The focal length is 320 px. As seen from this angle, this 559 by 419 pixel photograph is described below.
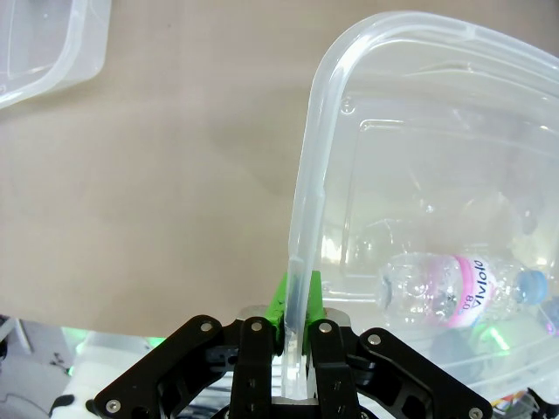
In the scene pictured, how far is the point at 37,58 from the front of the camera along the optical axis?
242 millimetres

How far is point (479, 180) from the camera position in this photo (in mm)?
300

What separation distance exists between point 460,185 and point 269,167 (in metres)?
0.205

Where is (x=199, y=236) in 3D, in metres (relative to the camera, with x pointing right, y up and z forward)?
(-0.080, -0.023, 0.312)

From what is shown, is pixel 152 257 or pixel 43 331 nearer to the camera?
pixel 152 257

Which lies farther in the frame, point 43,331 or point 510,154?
point 43,331

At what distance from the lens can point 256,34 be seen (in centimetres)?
26.4

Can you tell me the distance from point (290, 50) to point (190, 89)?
101 millimetres

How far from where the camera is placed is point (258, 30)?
0.263 m

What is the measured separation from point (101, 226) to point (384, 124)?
12.04 inches

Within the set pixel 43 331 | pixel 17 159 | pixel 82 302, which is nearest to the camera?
pixel 17 159

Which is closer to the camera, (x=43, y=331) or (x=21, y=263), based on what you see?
(x=21, y=263)

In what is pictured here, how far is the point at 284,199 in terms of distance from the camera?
309 mm

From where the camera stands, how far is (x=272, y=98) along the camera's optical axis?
0.283 meters

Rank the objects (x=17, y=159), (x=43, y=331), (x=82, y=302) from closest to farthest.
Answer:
(x=17, y=159) < (x=82, y=302) < (x=43, y=331)

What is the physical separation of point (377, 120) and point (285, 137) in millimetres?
90

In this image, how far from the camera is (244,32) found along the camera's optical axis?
26.3cm

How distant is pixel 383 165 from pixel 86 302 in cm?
36.7

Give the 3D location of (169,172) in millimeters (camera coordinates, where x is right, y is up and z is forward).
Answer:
(-106, 40, 292)

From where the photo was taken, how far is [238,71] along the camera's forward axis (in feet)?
0.894

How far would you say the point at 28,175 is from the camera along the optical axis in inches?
10.84

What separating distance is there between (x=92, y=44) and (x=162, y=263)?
242 millimetres

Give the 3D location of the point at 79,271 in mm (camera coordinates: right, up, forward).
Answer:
(-231, -67, 311)
